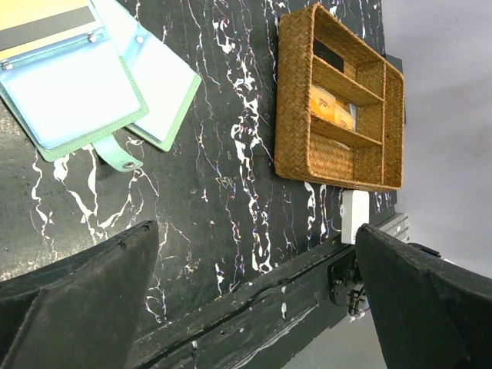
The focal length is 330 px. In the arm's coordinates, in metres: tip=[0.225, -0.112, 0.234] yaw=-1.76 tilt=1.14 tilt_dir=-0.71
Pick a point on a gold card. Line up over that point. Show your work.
Gold card: pixel (16, 26)
Going straight down, the gripper lands at: (74, 211)
Gap right in the image ≈ -0.052 m
Gap up in the image ≈ 0.142 m
Image right, in the arm's axes = (cos(yaw), sin(yaw)) = (cos(-1.76), sin(-1.76)) = (-0.188, -0.982)
Image up, in the arm's axes = (-sin(yaw), cos(yaw)) = (0.982, -0.188)
Move = gap right × image right + gap up × image up = -0.052 × (-0.188, -0.982) + 0.142 × (0.982, -0.188) = (0.149, 0.024) m
Target = tip + move = (0.225, -0.112) + (0.149, 0.024) = (0.374, -0.088) m
Length of the move = √(0.149² + 0.024²) = 0.151 m
Lined up to begin with (within 0.02 m)? 0.151 ≥ 0.02, so no
